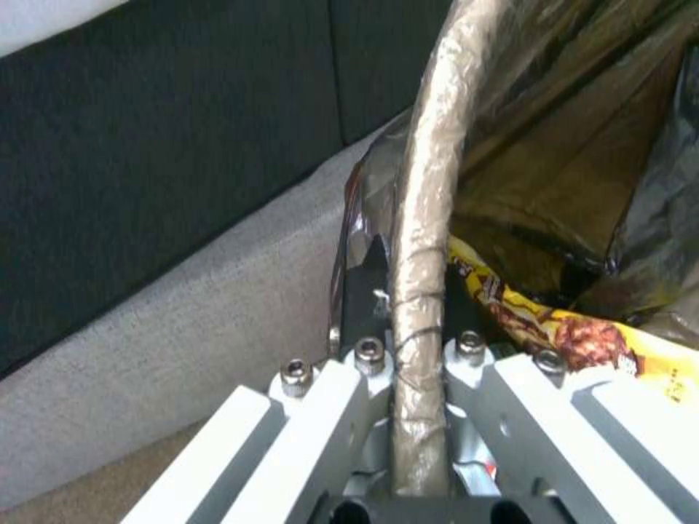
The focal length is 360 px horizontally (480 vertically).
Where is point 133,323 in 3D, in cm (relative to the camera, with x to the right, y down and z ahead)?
(-16.9, 3.5, 27.7)

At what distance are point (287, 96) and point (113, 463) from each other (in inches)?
14.11

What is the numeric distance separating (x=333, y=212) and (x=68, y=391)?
0.249 metres

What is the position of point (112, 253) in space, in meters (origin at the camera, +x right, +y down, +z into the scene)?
(-0.162, -0.006, 0.241)

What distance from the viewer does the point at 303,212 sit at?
308 mm

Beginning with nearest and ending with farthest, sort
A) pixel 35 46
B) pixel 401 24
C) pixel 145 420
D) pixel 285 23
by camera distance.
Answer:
1. pixel 35 46
2. pixel 285 23
3. pixel 401 24
4. pixel 145 420

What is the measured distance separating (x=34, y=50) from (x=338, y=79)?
186 millimetres

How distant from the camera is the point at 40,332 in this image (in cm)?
24.2

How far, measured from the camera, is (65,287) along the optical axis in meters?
0.234

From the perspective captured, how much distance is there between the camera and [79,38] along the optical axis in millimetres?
173

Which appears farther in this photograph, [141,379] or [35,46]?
[141,379]

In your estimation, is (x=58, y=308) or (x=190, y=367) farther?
(x=190, y=367)

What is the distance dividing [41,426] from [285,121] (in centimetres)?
29.1

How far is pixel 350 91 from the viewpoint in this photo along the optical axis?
294mm

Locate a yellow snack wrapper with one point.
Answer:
(583, 334)

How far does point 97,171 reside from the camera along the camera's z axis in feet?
0.687

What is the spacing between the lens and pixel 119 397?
1.060 ft

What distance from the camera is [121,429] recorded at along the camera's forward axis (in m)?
0.354
